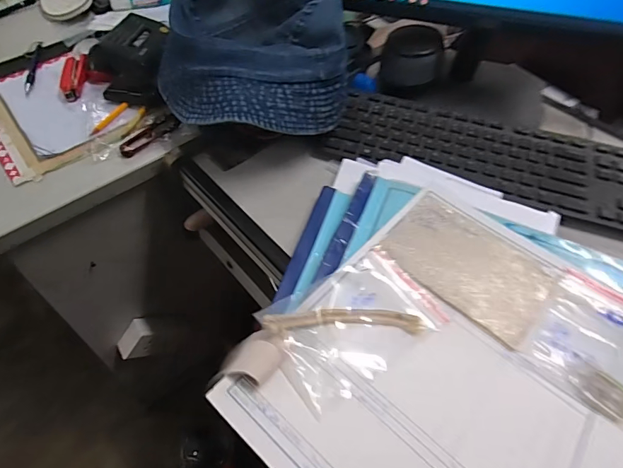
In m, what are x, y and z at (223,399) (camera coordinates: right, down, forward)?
(-0.058, 0.106, 0.256)

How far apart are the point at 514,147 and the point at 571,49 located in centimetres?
82.3

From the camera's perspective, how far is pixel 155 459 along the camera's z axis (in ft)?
2.89

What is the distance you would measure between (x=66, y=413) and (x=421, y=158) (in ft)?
3.29

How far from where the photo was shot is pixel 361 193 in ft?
1.41

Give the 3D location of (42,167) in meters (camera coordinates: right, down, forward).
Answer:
(-0.334, -0.082, 0.459)

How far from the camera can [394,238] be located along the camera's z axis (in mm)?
381

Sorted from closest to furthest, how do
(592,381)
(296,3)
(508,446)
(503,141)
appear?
(508,446) → (592,381) → (296,3) → (503,141)

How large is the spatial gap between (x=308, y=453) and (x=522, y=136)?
440 millimetres

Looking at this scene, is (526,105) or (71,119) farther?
(526,105)

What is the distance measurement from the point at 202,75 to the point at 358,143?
0.20m

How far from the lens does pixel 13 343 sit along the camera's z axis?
0.95 metres

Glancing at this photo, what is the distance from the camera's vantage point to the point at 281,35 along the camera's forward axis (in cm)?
46.5

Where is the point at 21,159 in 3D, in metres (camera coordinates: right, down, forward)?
(-0.365, -0.094, 0.462)

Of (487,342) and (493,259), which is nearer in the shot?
(487,342)

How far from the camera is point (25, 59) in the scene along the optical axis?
0.60m

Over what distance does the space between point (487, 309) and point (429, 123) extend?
0.26m

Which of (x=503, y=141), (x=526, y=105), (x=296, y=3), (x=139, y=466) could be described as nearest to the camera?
(x=296, y=3)

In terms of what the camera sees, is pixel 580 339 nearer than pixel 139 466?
Yes

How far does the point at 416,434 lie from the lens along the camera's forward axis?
0.907 feet

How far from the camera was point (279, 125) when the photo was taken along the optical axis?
41.6cm

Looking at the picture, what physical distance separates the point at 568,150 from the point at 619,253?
0.443ft

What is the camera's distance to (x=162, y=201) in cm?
57.4
